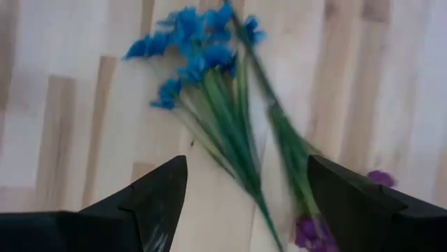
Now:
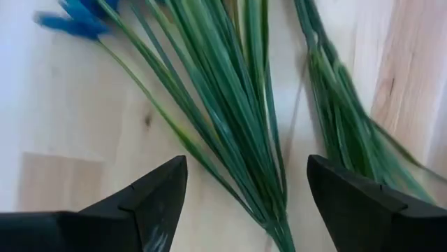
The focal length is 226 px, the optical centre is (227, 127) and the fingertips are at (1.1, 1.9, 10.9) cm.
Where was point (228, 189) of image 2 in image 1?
[233, 177]
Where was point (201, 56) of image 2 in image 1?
[218, 115]
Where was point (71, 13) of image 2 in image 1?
[161, 99]
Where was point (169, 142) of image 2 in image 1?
[202, 154]
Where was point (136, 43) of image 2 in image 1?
[188, 110]
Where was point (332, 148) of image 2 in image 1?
[285, 156]
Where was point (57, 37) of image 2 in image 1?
[155, 110]
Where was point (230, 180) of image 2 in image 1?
[234, 172]
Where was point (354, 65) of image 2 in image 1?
[294, 114]
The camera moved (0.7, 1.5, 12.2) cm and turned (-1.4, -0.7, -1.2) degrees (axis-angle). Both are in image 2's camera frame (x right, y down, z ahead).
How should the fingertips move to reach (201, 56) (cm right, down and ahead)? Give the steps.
Same point in image 1: (218, 115)
Lens distortion: small
Corrected for the turn = (218, 115) rotated by (1.4, 0.7, 1.2) degrees = (221, 109)
Shift in y = 109 − 56 = 53 px
Pixels from centre = 109 − 127 = -18 px
Depth = (focal length × move down − pixels from centre × move ahead) / shift = (226 × 1.5 − (-18) × 12.2) / 53 = (339 − (-219.6)) / 53 = 558.6 / 53 = 10.5 cm
Right of the camera = (x − centre x) × depth / focal length = (201 − 227) × 10.5 / 226 = -1.2 cm
Down from the camera = (y − centre y) × depth / focal length = (56 − 127) × 10.5 / 226 = -3.3 cm
From the fingertips = (right, down, depth) − fingertips = (-1.2, -3.3, 10.5) − (1.1, 1.9, 10.9) = (-2.3, -5.2, -0.4) cm
Would closing now pinch that exact spot? no
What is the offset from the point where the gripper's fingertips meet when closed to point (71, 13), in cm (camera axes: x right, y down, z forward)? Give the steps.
Same point in image 1: (161, 99)
Lens distortion: small
Corrected for the turn = (161, 99) rotated by (1.4, 0.7, 1.2) degrees = (164, 92)
Shift in x = 164 − 71 = 93 px
Pixels from centre = 164 − 227 = -63 px
Depth = (focal length × move right − pixels from centre × move ahead) / shift = (226 × 0.7 − (-63) × 12.2) / 93 = (158.2 − (-768.6)) / 93 = 926.8 / 93 = 10.0 cm
Right of the camera = (x − centre x) × depth / focal length = (71 − 227) × 10.0 / 226 = -6.9 cm
Down from the camera = (y − centre y) × depth / focal length = (13 − 127) × 10.0 / 226 = -5.0 cm
From the fingertips = (right, down, depth) − fingertips = (-6.9, -5.0, 10.0) − (1.1, 1.9, 10.9) = (-8.0, -6.9, -0.9) cm
Would closing now pinch that exact spot? no
